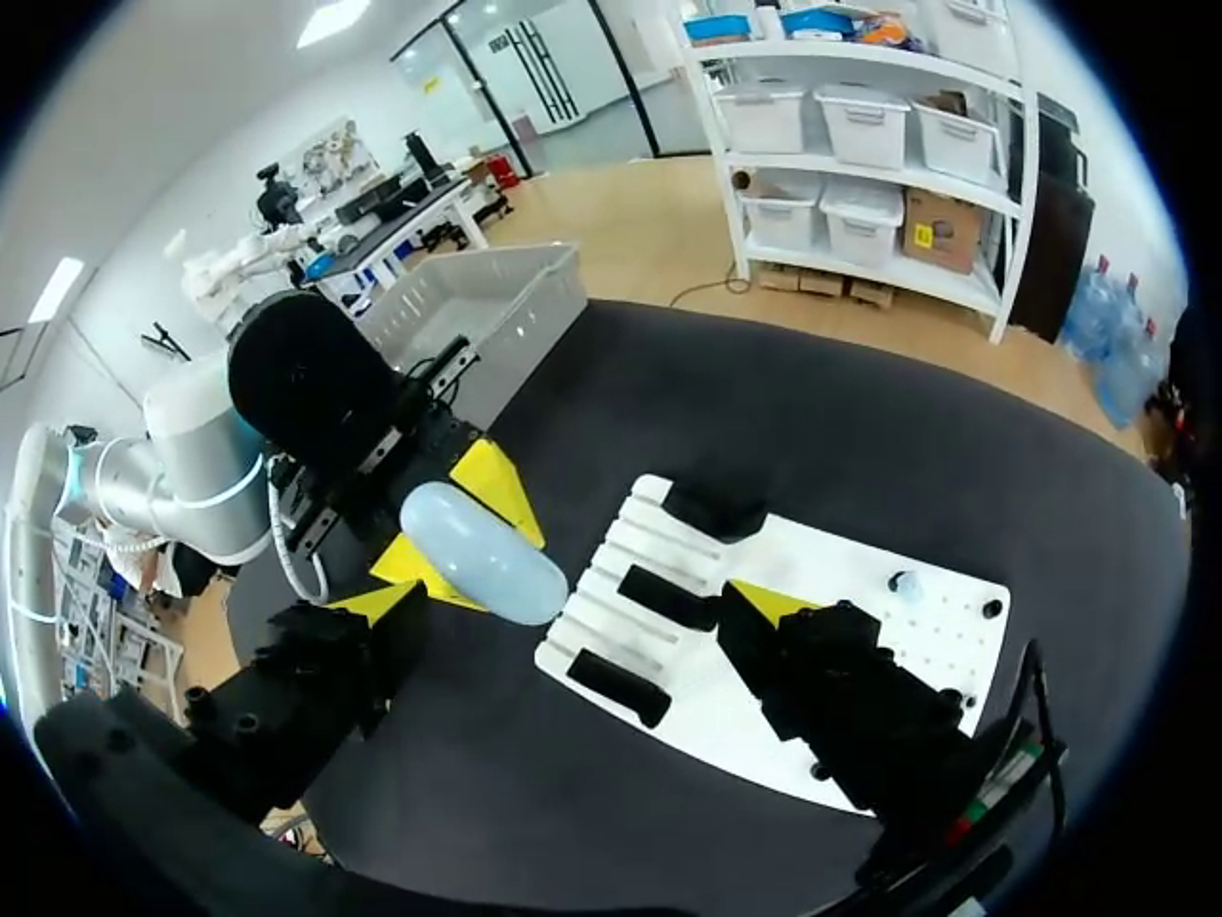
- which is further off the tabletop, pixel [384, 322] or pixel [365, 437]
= pixel [365, 437]
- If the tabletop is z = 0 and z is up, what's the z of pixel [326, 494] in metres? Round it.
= 0.17
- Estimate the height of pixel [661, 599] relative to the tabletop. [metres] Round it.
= 0.03
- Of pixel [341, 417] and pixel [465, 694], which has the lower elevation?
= pixel [465, 694]
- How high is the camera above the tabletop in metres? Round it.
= 0.26
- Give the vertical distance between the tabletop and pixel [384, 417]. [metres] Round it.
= 0.17
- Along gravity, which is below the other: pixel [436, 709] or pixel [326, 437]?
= pixel [436, 709]
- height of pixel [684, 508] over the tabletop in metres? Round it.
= 0.03
